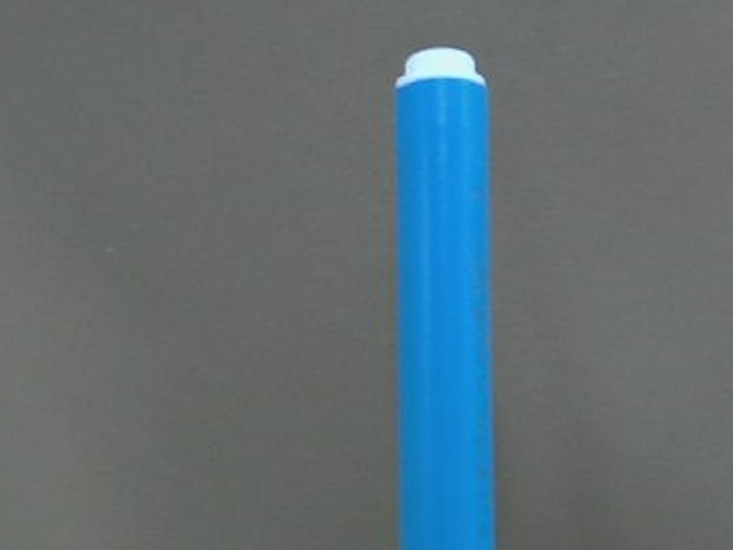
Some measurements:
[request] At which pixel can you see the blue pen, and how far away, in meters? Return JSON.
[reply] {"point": [448, 397], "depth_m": 0.136}
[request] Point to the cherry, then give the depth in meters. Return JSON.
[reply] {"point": null, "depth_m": null}
